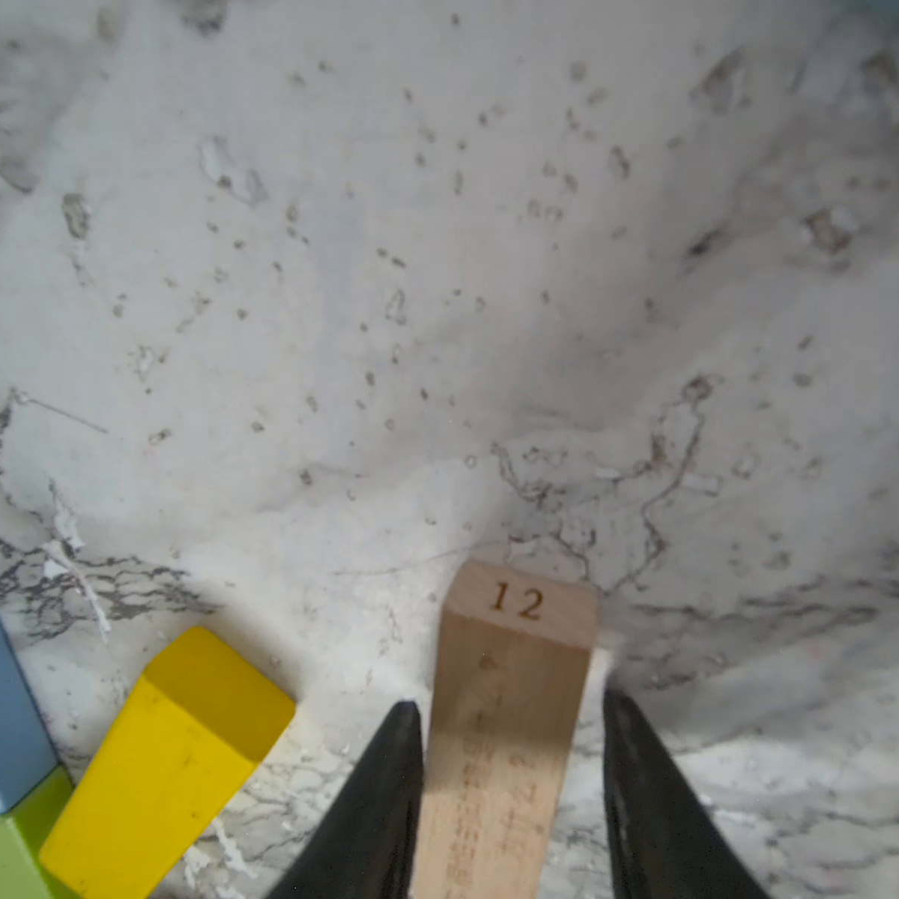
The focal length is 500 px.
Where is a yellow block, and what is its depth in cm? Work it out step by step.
Pixel: (203, 719)
Edge pixels: (108, 734), (214, 817)
Apparent size = √((214 - 108)² + (817 - 734)²) = 135 px
True size ≈ 2.8 cm
Depth = focal length · true size / apparent size = 500 · 2.8 / 135 = 10.4 cm
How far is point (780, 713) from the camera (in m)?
0.089
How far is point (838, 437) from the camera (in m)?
0.072
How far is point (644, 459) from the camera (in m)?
0.079
